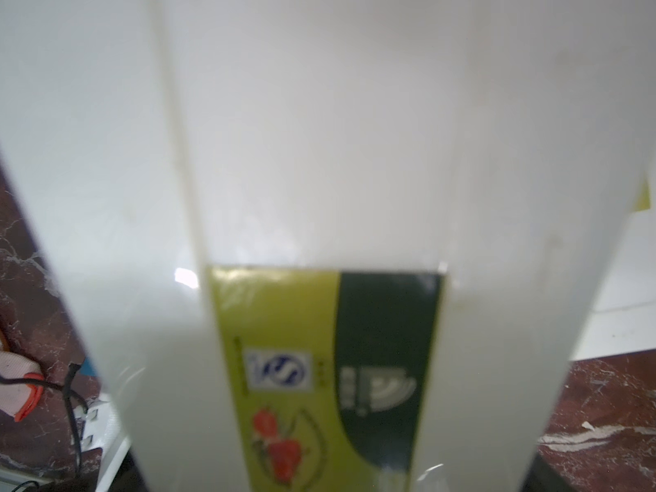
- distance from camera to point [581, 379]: 9 inches
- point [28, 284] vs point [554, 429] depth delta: 3 inches
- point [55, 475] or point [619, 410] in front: point [619, 410]
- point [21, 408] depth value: 13 inches
